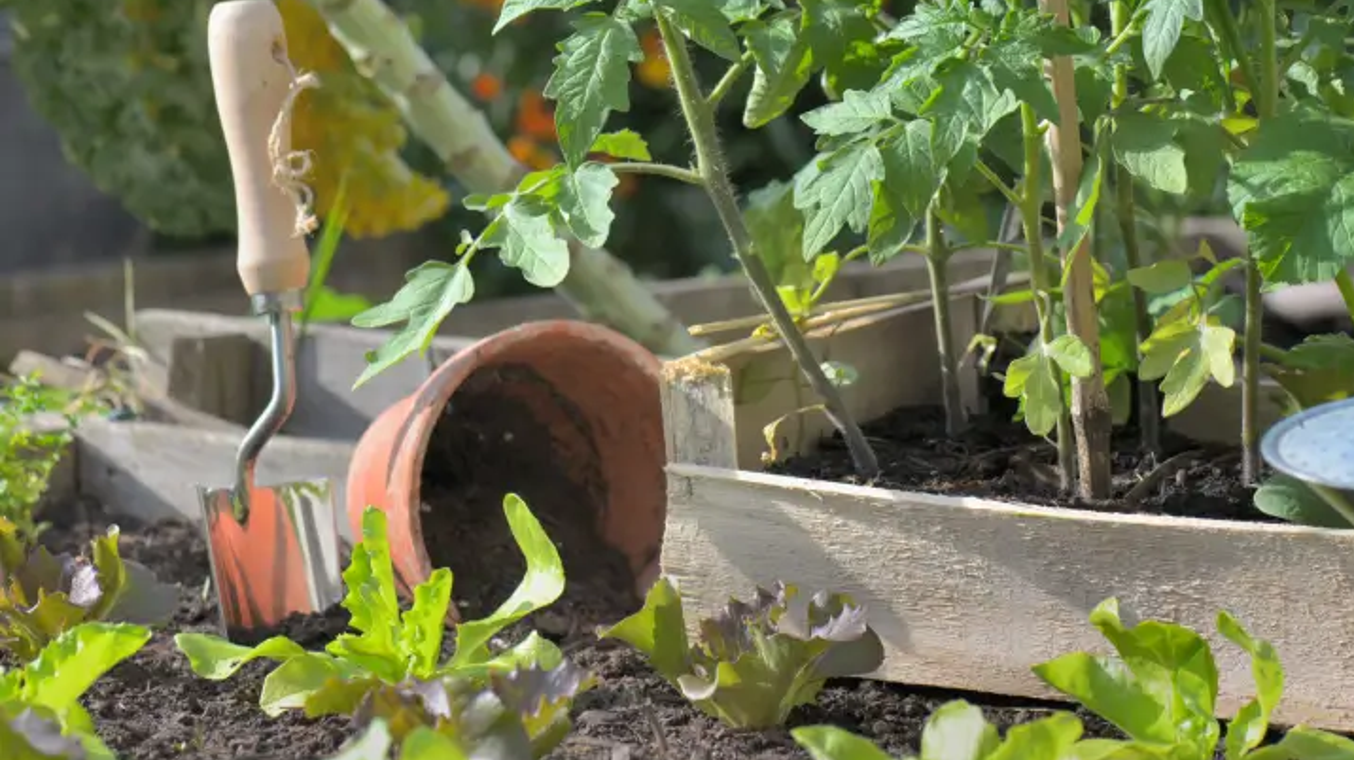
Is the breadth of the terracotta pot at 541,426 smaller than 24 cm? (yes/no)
Yes.
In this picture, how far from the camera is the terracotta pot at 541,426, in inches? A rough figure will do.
61 in.
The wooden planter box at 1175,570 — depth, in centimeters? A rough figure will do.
129 cm.
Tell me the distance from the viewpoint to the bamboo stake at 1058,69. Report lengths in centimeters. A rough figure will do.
132 cm.
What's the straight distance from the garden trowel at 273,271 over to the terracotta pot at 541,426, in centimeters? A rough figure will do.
15 cm.
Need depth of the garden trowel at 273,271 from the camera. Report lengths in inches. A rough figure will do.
58 in.
